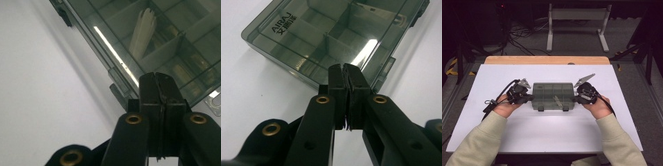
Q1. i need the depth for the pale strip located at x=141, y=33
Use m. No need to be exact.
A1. 0.17m

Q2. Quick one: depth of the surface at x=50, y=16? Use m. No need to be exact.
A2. 0.23m

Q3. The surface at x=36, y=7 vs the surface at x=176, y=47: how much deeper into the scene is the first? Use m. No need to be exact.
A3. 0.08m

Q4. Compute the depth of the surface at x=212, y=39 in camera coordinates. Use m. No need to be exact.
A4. 0.18m

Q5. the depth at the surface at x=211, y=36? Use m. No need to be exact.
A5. 0.18m

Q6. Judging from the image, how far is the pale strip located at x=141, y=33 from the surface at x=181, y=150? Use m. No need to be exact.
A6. 0.12m

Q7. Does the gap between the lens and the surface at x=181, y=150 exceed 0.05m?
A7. yep

